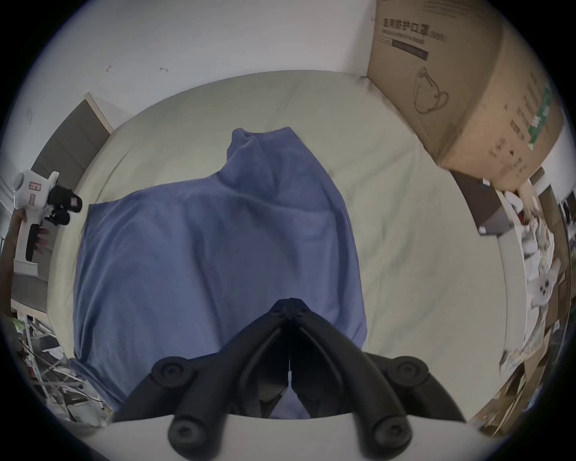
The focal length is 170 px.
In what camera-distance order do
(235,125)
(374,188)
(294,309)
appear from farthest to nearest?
(235,125)
(374,188)
(294,309)

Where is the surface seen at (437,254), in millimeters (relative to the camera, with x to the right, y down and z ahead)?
(223, 36, 189)

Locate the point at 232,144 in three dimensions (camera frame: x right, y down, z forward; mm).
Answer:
(-102, -161, 282)

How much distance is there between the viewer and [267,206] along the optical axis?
0.738 feet

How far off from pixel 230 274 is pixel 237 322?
5.9 centimetres

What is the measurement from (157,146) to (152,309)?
399mm

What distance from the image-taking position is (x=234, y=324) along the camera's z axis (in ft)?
0.569

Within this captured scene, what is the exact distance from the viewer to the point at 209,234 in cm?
21.7

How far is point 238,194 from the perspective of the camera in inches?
9.24

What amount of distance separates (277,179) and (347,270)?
0.156 meters

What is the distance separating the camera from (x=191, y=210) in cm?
23.1

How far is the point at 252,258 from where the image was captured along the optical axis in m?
0.201

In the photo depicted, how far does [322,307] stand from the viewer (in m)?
0.174

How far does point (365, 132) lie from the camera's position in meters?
0.297

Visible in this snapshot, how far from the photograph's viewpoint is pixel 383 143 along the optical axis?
28.3cm

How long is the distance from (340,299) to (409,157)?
1.015 feet

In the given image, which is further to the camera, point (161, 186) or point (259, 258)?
point (161, 186)

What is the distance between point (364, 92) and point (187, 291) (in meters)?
0.678

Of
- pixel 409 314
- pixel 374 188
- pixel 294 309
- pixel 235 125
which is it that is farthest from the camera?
pixel 235 125

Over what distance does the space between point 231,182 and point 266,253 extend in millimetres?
124

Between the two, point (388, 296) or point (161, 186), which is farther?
point (161, 186)

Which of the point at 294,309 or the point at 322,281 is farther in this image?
the point at 322,281

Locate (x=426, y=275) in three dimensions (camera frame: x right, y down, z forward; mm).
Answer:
(192, 62, 179)
